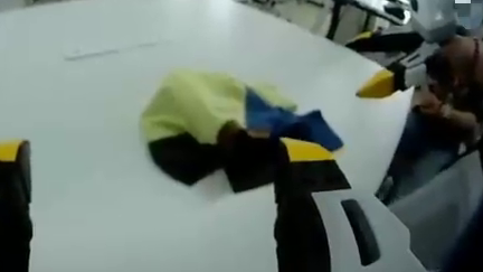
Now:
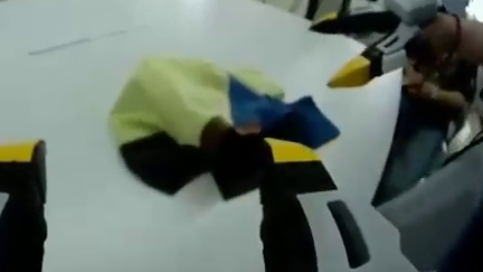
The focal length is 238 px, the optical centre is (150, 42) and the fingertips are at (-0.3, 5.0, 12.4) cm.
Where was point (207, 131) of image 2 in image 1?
[222, 132]
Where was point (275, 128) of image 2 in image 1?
[283, 135]
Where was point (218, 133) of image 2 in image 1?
[231, 134]
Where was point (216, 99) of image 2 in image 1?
[234, 107]
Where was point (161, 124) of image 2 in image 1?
[186, 126]
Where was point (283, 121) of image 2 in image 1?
[291, 130]
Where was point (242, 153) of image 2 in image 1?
[252, 155]
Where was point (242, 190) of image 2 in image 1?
[252, 185]
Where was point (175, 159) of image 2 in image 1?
[194, 157]
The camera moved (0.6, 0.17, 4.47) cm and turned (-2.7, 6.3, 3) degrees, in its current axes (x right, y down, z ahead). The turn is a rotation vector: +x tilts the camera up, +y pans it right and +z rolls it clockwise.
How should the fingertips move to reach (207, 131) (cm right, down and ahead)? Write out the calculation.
Match in image 1: (222, 132)
Lens distortion: too large to triangulate
Depth by eye ≈ 19.5 cm
Right of the camera ≈ 5.0 cm
Down from the camera ≈ 7.8 cm
Offset = (right, down, depth) − fingertips = (5.0, 7.8, 19.5) − (-0.3, 5.0, 12.4) = (5.3, 2.8, 7.1) cm
Between the fingers? no
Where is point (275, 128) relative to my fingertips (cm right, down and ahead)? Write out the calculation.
Match in image 1: (283, 135)
Lens distortion: too large to triangulate
Depth by eye ≈ 23.3 cm
Right of the camera ≈ 14.3 cm
Down from the camera ≈ 9.7 cm
Offset = (right, down, depth) − fingertips = (14.3, 9.7, 23.3) − (-0.3, 5.0, 12.4) = (14.6, 4.7, 10.9) cm
Between the fingers? no
